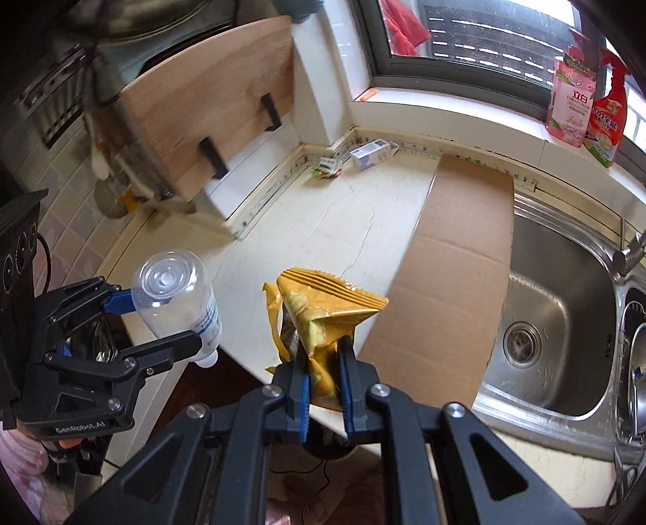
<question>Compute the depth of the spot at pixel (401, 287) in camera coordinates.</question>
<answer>12.8 inches.</answer>
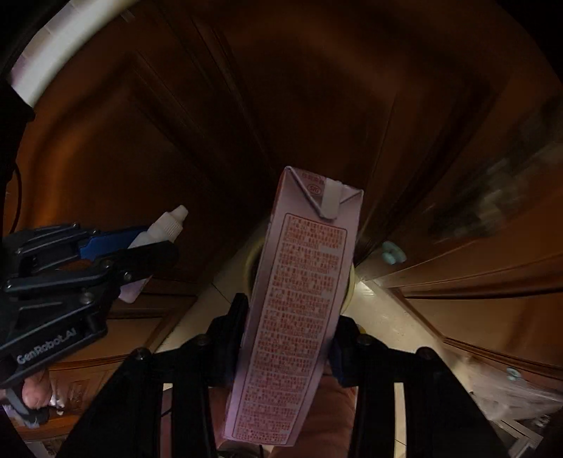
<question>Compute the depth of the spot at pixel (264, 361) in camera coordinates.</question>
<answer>3.2 inches.</answer>
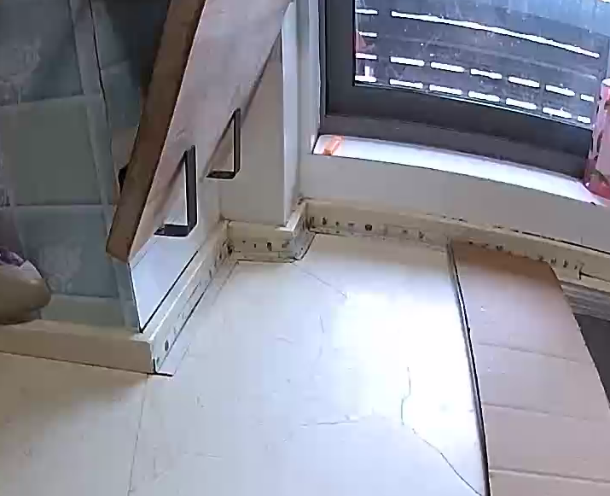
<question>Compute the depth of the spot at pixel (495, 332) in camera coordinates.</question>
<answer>22.5 inches.</answer>
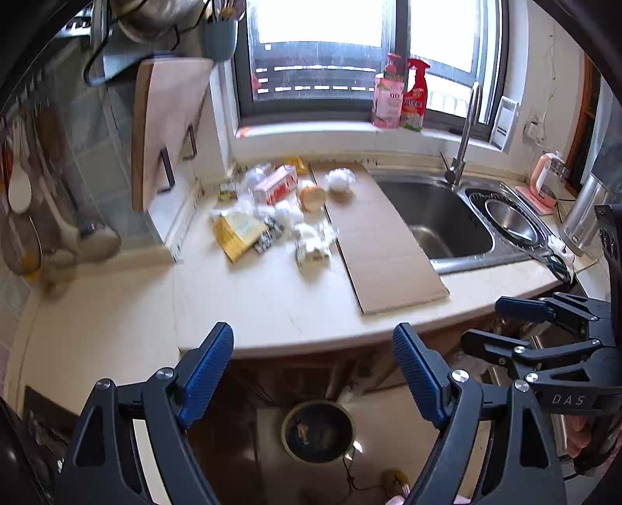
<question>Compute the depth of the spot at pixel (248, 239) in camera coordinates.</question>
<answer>16.6 inches.</answer>
